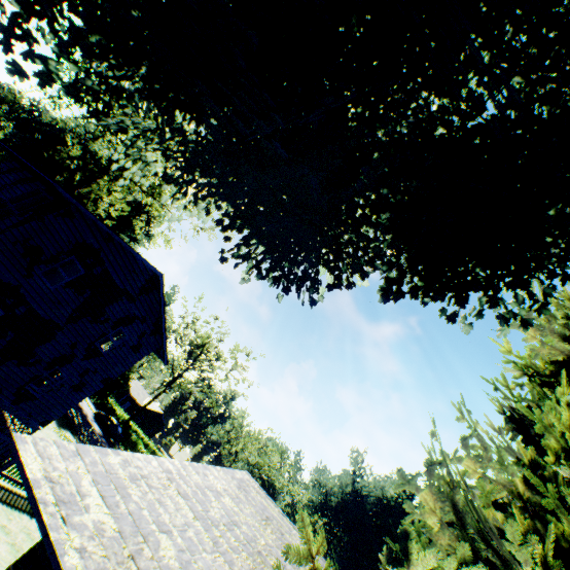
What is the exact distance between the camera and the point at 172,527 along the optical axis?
4.83m

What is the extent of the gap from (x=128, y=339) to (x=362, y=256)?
17128 mm

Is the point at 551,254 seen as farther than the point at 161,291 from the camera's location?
No

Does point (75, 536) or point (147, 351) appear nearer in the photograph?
point (75, 536)

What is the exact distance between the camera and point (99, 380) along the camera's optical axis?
19.4m

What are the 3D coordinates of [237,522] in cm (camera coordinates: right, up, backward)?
(-93, -464, -640)

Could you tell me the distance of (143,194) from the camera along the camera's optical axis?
39.8 meters

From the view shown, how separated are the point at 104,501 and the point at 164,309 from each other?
16.3m

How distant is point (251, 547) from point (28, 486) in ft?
13.1

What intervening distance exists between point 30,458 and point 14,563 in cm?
159

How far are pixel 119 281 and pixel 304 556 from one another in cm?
1630

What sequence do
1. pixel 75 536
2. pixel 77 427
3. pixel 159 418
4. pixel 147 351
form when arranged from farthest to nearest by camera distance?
pixel 159 418, pixel 77 427, pixel 147 351, pixel 75 536

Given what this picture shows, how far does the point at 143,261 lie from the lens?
17704mm

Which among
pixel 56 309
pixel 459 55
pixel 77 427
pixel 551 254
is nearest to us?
pixel 551 254

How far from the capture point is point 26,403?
16968 mm

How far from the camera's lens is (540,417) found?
5.67 metres

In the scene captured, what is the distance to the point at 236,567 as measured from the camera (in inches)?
199

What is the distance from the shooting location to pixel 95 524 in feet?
12.7

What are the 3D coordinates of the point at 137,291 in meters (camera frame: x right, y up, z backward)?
(-8.27, -0.39, -18.76)

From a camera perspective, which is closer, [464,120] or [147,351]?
[464,120]

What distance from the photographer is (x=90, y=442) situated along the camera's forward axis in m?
28.0

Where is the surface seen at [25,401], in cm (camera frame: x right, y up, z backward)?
(-1307, -590, -1689)

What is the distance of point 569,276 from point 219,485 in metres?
8.09
